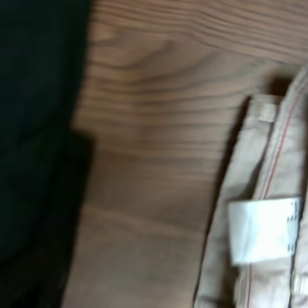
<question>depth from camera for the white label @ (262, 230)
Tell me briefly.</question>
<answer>Roughly 17.4 centimetres.</answer>
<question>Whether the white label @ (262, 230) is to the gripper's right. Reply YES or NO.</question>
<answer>YES</answer>
